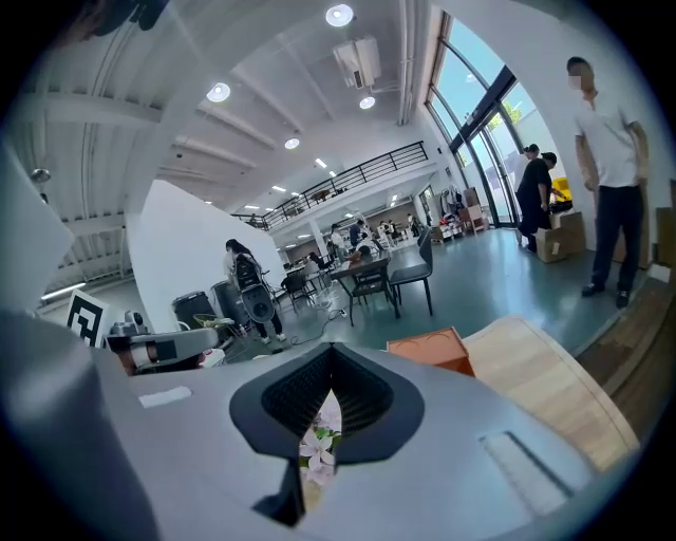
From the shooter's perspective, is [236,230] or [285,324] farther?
[236,230]

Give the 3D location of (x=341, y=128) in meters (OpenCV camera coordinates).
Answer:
(0.191, -5.303, 4.990)

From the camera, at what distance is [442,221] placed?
380.8 centimetres

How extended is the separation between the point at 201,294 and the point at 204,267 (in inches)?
33.84

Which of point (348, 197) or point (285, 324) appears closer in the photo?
point (285, 324)

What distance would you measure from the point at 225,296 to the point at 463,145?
647.7 centimetres

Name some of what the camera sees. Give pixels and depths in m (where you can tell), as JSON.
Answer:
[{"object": "box", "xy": [429, 350], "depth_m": 0.417}, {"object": "flowers", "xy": [314, 451]}]

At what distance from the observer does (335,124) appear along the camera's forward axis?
16.143 feet

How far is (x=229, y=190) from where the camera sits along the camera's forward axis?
6.689m

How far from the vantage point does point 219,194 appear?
6539 mm

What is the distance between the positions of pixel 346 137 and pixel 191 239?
19.912 ft

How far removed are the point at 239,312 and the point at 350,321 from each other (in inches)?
85.98

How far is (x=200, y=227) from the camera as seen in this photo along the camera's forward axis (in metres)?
2.794

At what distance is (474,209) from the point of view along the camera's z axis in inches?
124.27

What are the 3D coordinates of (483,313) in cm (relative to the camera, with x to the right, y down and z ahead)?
(122.4, 38.4, 103.8)

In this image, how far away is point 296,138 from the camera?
443.8 centimetres

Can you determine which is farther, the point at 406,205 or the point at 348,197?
the point at 406,205

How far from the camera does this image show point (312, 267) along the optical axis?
3.538m
